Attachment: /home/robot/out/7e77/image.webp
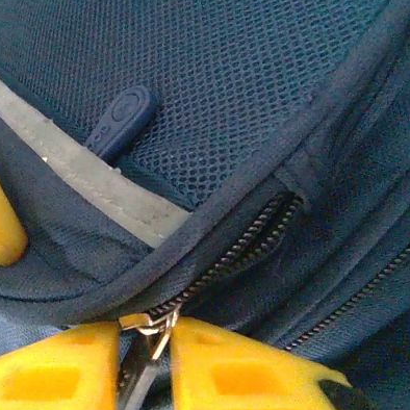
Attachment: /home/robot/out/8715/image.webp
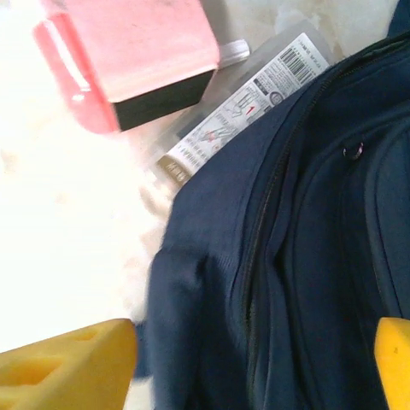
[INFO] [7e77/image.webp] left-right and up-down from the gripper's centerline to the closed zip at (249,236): 0.7 inches right, then 1.2 inches up.
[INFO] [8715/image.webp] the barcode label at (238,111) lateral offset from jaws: 0.4 inches left.
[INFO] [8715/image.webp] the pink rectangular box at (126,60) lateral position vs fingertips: 1.9 inches left.
